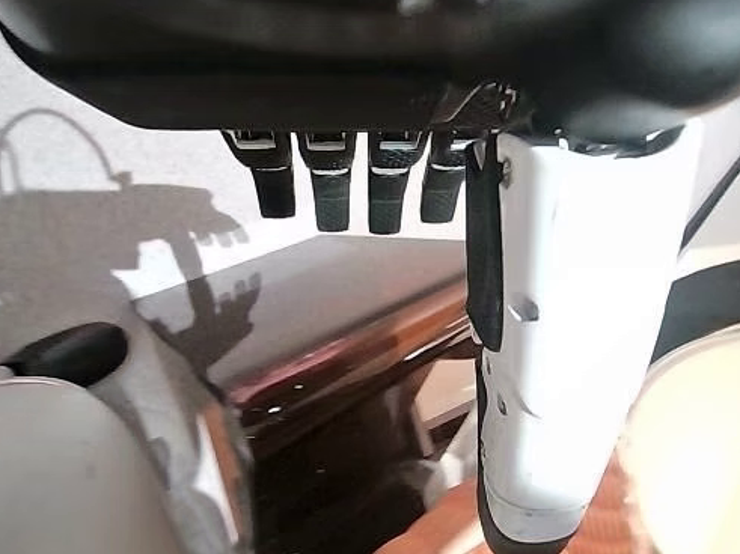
1. Give the depth of the spot at (128, 155) relative to the camera. In meters, please.
0.565 metres
2. Looking at this photo, what's the depth of the spot at (48, 220), in meters?
0.518 metres
3. Say the depth of the spot at (12, 82). In meters, please.
0.508 metres
4. Along the viewing direction, how far away is the spot at (253, 333), in meters?
0.624 metres
